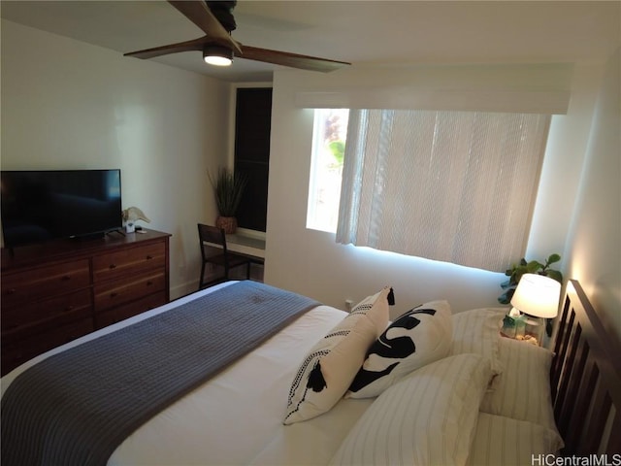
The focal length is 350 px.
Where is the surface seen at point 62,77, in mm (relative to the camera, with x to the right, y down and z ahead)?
(-1883, -1183, 2689)

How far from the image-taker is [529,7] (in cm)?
158

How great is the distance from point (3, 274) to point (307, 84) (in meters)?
2.62

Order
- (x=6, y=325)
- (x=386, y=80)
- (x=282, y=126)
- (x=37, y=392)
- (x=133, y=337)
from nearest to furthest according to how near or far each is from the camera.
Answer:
(x=37, y=392) → (x=133, y=337) → (x=6, y=325) → (x=386, y=80) → (x=282, y=126)

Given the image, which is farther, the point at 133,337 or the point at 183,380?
the point at 133,337

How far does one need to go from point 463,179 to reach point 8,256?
322 centimetres

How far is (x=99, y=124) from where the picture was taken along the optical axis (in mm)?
2992

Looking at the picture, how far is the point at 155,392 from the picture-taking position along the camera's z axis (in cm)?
140

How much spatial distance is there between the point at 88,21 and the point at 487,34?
7.97ft

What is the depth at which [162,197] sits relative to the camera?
12.0ft

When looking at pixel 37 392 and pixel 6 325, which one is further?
pixel 6 325

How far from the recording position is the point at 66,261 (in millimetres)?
2508

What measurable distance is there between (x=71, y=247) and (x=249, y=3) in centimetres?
212

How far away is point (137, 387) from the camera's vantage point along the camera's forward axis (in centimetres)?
142

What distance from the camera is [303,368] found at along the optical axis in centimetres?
145

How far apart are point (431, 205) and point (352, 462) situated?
2.14 metres

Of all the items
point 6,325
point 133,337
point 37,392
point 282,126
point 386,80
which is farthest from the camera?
point 282,126

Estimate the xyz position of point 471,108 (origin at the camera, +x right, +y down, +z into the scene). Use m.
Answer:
(1.15, -0.89, 2.53)

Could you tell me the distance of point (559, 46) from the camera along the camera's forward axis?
2033 mm

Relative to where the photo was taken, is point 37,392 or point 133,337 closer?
point 37,392

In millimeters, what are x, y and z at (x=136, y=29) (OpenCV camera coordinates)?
(-1144, -1336, 2326)

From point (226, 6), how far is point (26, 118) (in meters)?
1.88

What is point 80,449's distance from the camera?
1181 millimetres
